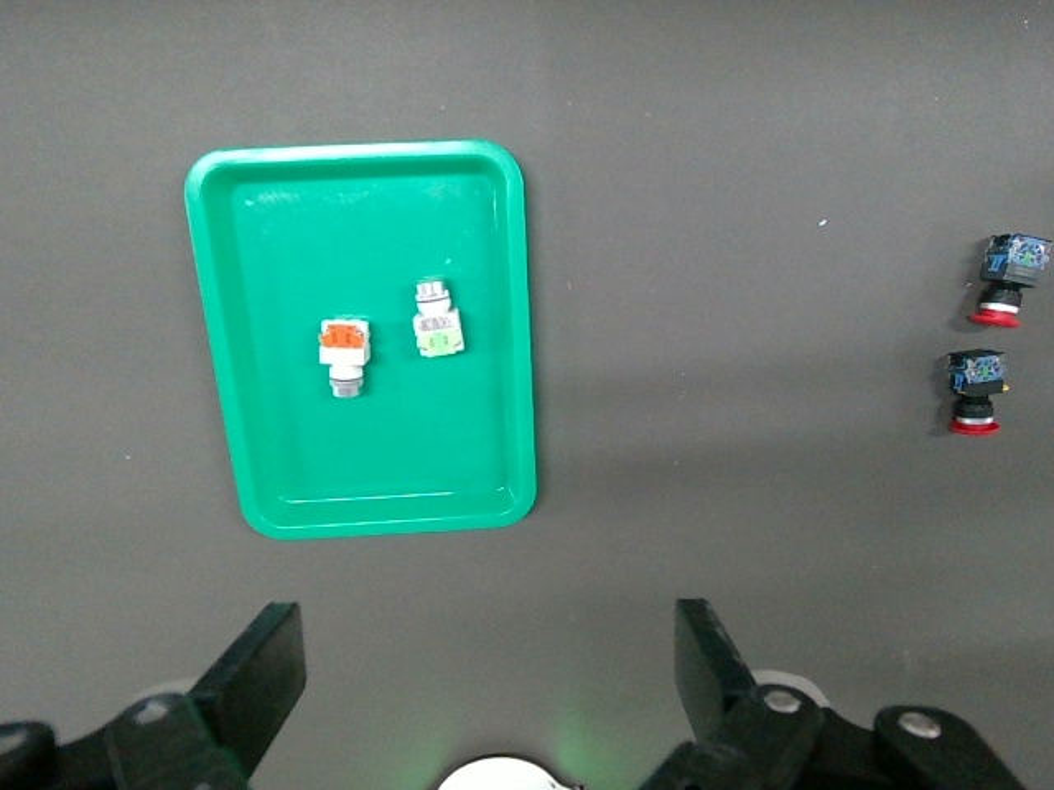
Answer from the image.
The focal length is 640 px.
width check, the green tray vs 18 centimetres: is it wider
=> Yes
